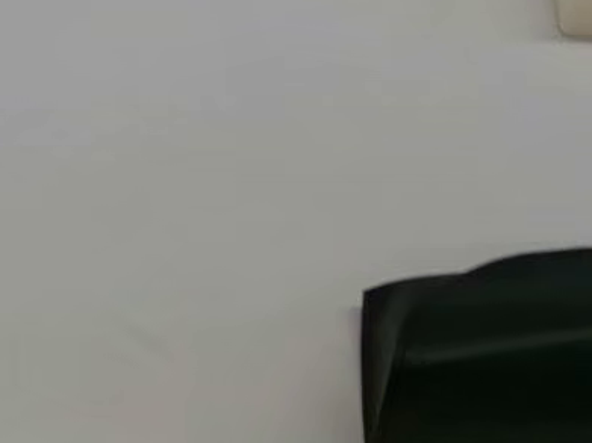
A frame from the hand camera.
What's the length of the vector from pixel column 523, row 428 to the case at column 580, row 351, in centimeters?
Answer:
2.7 cm
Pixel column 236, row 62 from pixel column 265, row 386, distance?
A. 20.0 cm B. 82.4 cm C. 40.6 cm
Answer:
A
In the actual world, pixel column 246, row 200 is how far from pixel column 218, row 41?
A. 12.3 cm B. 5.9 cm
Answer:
A
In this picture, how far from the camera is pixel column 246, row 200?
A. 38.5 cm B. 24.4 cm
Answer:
A
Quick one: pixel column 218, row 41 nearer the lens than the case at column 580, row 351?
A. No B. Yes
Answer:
A
